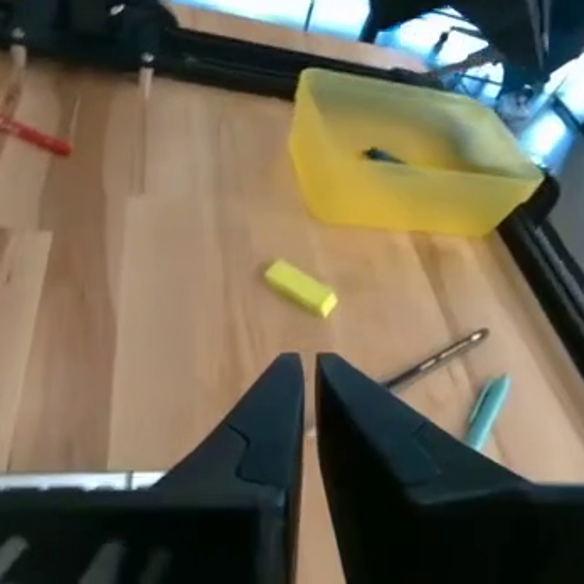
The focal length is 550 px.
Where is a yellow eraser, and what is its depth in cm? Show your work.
Pixel: (288, 280)
Opposite edges: (267, 268), (334, 307)
Size in pixels = sqrt((334 - 267)**2 + (307 - 268)**2) = 78 px
True size ~ 5.1 cm
Depth = focal length * true size / size in pixels = 550 * 5.1 / 78 = 36.0 cm
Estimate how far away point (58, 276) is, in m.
0.323
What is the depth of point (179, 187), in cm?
40.9
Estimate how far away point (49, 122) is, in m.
0.421
